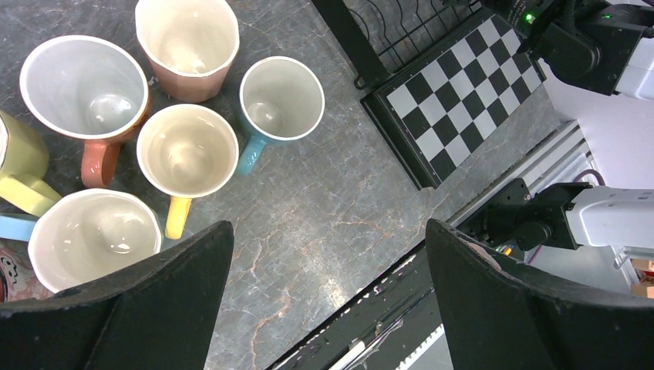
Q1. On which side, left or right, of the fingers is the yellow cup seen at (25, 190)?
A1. I'd say left.

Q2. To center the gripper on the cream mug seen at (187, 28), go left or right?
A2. Left!

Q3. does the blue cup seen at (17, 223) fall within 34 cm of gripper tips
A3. Yes.

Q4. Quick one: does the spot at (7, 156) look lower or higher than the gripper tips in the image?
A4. The spot at (7, 156) is higher in the image.

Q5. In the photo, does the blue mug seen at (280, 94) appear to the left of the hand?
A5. Yes.

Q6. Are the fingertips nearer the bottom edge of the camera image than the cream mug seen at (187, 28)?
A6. Yes.

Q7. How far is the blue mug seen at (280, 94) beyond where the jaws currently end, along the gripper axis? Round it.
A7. I'd say 25 cm.

